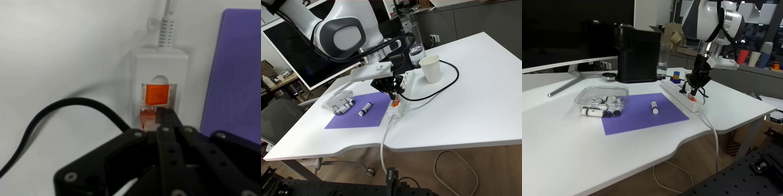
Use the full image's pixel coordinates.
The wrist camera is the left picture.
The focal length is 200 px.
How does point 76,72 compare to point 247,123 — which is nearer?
point 76,72

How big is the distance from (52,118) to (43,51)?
7.8 cm

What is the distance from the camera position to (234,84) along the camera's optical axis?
0.774ft

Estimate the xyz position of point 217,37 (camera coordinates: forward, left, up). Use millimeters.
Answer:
(214, -93, 65)

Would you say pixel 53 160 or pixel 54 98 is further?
pixel 53 160

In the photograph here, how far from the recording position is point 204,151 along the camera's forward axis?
0.320 ft

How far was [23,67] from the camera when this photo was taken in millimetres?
209

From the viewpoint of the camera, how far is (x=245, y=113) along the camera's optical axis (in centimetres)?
25.2

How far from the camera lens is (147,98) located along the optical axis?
187 millimetres

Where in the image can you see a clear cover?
(147,117)

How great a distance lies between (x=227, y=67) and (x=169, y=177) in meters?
0.188

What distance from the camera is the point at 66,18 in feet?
0.636

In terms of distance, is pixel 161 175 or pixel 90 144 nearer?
pixel 161 175

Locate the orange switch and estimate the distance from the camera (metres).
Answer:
(157,94), 0.187 metres

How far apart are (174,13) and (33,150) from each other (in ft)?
0.758

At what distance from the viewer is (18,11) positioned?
18.8 cm

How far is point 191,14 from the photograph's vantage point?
0.664 feet

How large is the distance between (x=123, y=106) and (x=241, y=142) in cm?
14.3

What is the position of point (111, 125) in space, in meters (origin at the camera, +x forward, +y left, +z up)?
(0.245, 0.023, -0.033)
